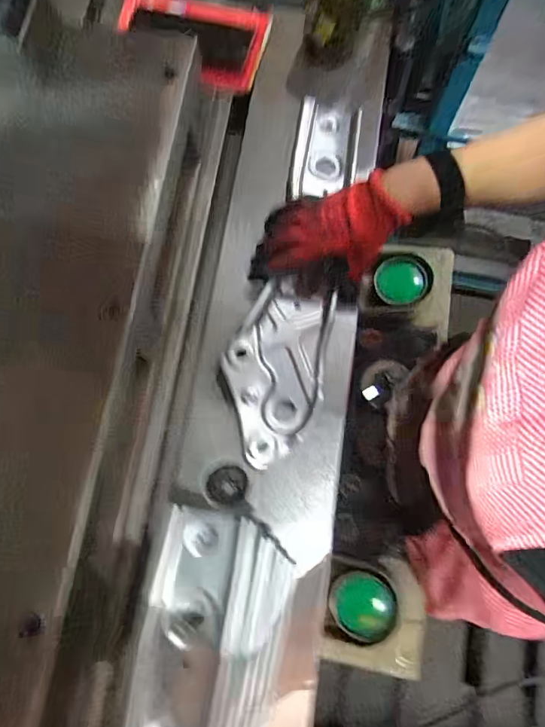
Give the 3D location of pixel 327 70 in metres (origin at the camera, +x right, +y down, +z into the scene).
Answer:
(0.073, -0.392, 0.631)

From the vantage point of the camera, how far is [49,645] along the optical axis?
0.342 m

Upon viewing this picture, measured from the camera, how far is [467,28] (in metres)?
0.704

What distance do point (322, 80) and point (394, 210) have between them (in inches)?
12.04

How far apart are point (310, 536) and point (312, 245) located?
0.971ft

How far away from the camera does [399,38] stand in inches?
24.73

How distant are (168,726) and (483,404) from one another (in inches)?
13.17

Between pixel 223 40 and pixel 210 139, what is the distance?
185 millimetres

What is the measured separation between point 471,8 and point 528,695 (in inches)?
61.90

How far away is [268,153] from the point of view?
710mm

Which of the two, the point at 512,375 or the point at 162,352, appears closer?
the point at 512,375

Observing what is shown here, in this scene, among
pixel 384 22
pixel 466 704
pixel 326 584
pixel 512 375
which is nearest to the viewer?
pixel 512 375

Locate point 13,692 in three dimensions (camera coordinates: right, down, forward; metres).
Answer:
(-0.175, 0.223, 0.318)

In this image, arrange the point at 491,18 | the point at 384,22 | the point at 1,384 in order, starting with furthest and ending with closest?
the point at 491,18
the point at 384,22
the point at 1,384

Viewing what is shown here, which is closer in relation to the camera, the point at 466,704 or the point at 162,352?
the point at 162,352

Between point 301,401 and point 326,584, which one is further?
point 326,584

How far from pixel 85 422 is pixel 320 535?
0.843 ft

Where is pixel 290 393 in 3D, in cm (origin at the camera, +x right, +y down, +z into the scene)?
(1.9, 3.2, 49.8)

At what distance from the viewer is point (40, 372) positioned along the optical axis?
389 millimetres

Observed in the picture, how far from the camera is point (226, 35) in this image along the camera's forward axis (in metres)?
0.637

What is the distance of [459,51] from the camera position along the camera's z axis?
2.445ft

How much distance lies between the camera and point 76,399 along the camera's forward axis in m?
0.402

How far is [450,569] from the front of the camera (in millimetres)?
469
